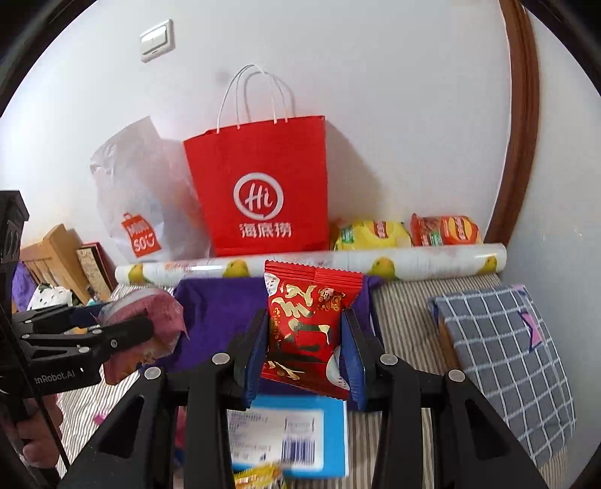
Less than 71 cm between the lens and the point at (406,243)? Return a boolean.
Answer: True
Distance, the point at (319,305) to the point at (458,242), in centimeters? Answer in a sentence.
Answer: The point at (319,305) and the point at (458,242) sit about 45.8 cm from each other.
Distance of the red bag near (259,188) from the lens, in centimeters? Answer in a sentence.
Answer: The red bag near (259,188) has a depth from the camera of 35.3 cm.
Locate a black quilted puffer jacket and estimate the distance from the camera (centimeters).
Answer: I'd need a view that shows the black quilted puffer jacket, and this one doesn't.
In terms of depth, which comes first from the camera: the red packet near (308,327) or the point at (298,194)? Answer in a sentence.
Answer: Of the red packet near (308,327) and the point at (298,194), the shallower in depth is the red packet near (308,327).
